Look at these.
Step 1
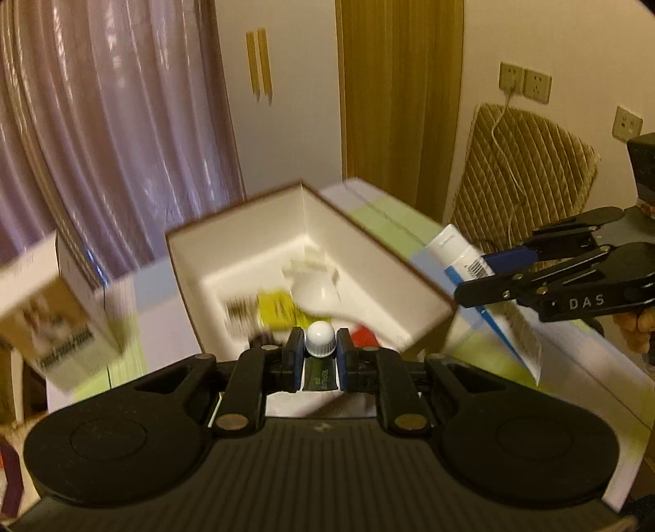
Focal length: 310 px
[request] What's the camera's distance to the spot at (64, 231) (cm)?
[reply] 95.4
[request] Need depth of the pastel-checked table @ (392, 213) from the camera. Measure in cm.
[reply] 61.1
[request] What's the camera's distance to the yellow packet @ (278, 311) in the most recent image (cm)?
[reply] 40.4
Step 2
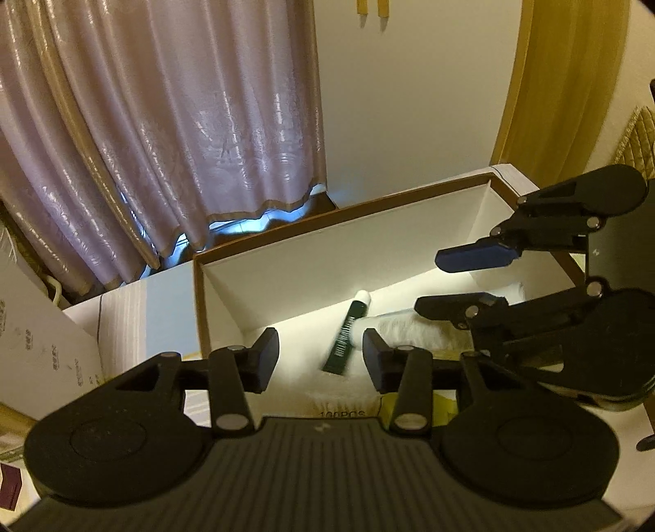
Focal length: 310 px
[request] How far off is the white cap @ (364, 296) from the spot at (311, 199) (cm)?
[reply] 118.1
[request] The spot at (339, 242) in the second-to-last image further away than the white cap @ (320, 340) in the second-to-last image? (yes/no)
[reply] yes
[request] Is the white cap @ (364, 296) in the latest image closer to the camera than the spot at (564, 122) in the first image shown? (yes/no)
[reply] yes
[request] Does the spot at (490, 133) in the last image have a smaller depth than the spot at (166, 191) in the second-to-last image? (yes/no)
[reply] yes
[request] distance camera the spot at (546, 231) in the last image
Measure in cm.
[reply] 14.5
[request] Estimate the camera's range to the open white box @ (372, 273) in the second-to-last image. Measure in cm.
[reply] 41.6
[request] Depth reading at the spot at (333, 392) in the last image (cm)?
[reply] 22.8
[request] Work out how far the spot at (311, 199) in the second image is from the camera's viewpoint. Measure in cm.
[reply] 140.8
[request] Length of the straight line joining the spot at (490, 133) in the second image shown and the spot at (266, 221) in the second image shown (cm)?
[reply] 109.8
